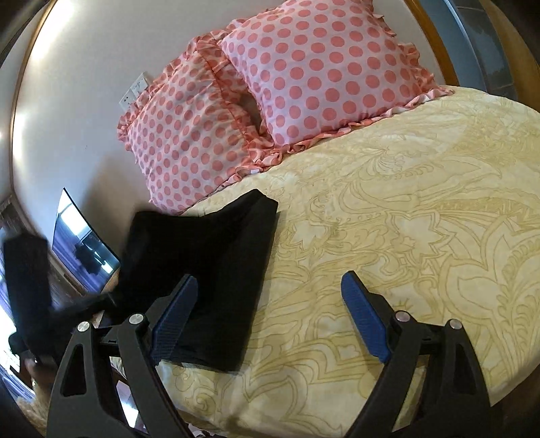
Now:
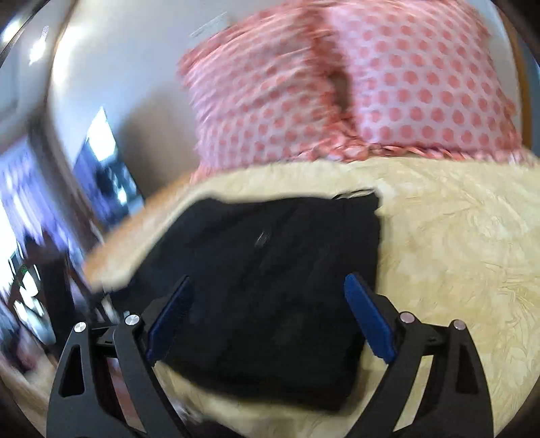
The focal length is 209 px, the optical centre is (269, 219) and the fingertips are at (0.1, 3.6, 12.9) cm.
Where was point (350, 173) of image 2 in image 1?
[266, 178]
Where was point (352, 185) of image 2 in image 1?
[267, 186]
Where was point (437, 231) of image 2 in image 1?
[334, 194]
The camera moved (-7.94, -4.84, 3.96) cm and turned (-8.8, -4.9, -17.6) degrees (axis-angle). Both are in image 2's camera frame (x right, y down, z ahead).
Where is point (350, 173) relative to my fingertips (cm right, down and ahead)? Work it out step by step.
In image 1: (266, 178)
Lens distortion: too large to triangulate
Depth by eye: about 32.7 cm
Right of the camera: about 13.6 cm
Down from the camera: about -7.9 cm
From the fingertips = (right, down, depth) - fingertips = (13.6, -7.9, 32.7) - (0.1, 3.6, 12.9) = (13.5, -11.5, 19.8) cm
Is that point where the fingertips would close? no
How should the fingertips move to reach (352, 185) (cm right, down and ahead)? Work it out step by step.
In image 1: (267, 186)
Lens distortion: too large to triangulate
Depth by eye: about 29.6 cm
Right of the camera: about 12.6 cm
Down from the camera: about -5.3 cm
From the fingertips = (right, down, depth) - fingertips = (12.6, -5.3, 29.6) - (0.1, 3.6, 12.9) = (12.5, -8.9, 16.7) cm
Is that point where the fingertips would close? no
